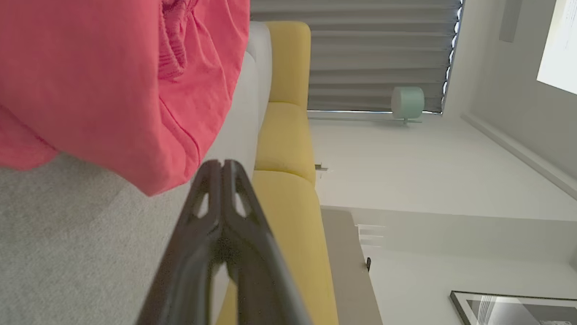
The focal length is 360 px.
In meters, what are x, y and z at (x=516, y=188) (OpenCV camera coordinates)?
(1.405, 0.154, 2.506)

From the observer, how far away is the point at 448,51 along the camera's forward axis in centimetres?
369.5

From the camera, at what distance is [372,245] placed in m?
2.19

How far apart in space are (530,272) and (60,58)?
2.59m

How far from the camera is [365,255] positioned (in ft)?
7.09

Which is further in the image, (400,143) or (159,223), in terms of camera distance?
(400,143)

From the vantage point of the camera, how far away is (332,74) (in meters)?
3.74

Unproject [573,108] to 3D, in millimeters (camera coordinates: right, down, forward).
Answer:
(1861, -362, 2653)

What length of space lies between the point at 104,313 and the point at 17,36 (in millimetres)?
180

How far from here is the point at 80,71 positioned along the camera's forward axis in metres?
0.09

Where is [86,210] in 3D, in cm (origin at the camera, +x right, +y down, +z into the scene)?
(-10.8, 2.7, 17.7)

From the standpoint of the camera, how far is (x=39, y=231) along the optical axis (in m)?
0.14

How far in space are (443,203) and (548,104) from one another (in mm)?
1309

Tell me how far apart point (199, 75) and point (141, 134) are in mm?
120

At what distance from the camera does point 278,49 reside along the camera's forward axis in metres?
2.81

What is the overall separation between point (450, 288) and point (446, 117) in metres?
2.23

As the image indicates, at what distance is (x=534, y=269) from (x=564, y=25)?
166.4 centimetres

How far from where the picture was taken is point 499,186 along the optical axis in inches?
98.73

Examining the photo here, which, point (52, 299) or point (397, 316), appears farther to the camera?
point (397, 316)

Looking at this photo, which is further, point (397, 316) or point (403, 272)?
point (403, 272)

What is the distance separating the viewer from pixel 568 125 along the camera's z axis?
2692 millimetres

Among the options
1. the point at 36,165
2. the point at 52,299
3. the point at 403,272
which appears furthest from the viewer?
the point at 403,272

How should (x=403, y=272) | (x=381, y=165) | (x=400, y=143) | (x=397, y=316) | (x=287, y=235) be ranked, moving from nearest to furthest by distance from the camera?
(x=287, y=235) → (x=397, y=316) → (x=403, y=272) → (x=381, y=165) → (x=400, y=143)
